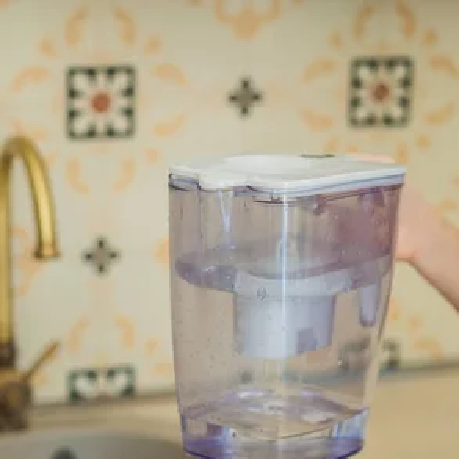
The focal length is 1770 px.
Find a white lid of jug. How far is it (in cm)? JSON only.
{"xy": [289, 173], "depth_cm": 141.8}
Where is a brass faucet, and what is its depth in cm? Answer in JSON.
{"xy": [5, 350], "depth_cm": 192.2}
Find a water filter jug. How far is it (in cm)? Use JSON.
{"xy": [279, 306], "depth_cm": 144.0}
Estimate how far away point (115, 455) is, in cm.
196.6
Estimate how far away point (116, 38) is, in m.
1.953
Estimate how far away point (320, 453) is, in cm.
148.2
